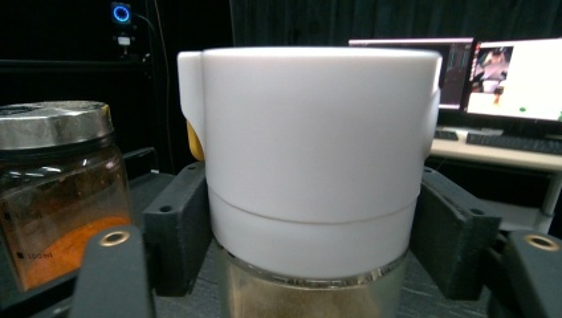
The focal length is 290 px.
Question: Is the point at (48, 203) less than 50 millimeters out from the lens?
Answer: nope

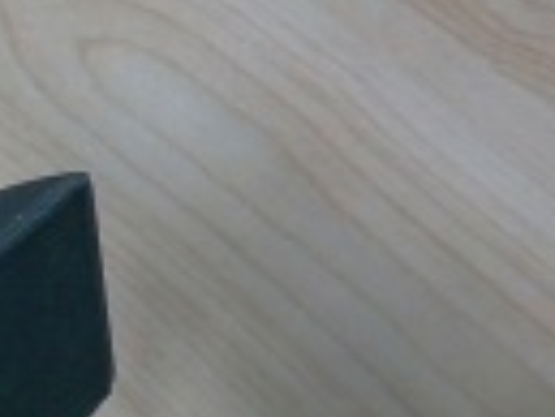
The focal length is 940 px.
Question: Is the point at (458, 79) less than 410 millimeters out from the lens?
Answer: yep

